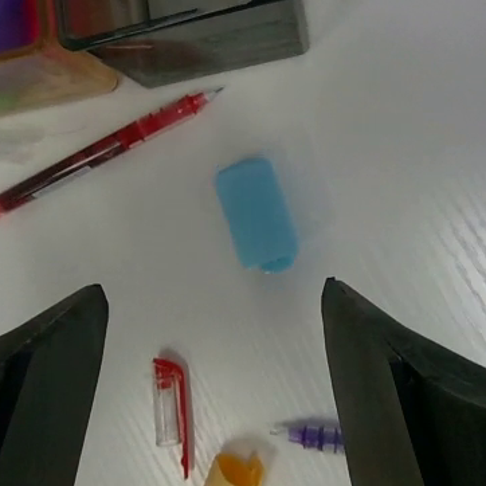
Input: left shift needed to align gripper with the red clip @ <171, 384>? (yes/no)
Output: yes
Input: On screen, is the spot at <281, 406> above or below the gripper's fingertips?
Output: below
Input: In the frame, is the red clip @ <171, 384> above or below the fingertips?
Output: below
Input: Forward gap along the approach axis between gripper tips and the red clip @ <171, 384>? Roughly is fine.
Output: 1 centimetre
